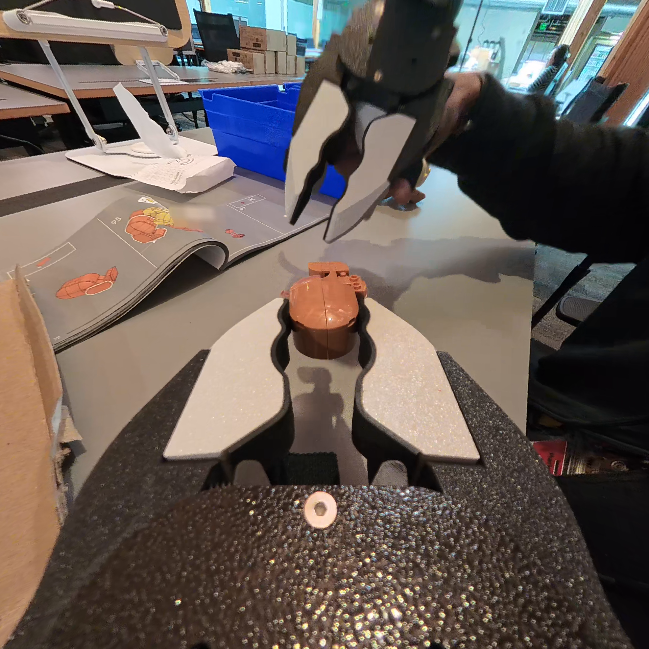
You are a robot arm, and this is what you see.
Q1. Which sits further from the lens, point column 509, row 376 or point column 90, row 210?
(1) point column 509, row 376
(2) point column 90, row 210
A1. 2

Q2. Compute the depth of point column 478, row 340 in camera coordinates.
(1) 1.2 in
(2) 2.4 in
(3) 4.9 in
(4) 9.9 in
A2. 4

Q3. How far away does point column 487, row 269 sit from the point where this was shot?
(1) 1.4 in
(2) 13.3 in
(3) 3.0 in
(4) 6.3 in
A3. 2

